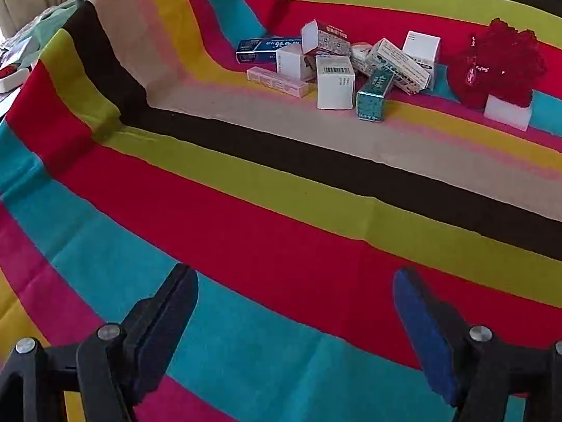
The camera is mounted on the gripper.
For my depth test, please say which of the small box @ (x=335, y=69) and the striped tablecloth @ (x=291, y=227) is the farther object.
The small box.
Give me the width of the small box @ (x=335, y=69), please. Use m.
Around 0.040 meters.
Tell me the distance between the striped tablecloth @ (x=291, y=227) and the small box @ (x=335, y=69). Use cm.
Around 19.5 centimeters.
